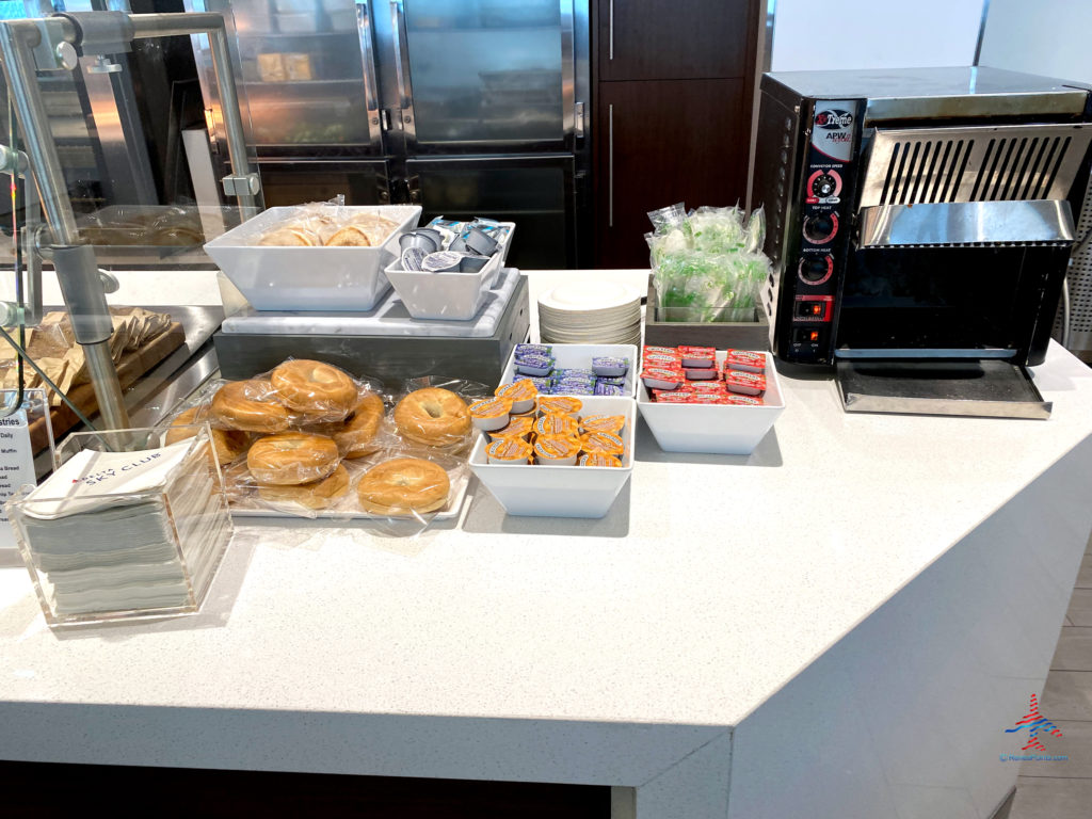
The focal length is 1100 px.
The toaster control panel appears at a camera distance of 1.48 m.
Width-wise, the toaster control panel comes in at 0.07 m.
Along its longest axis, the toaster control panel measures 0.36 m.
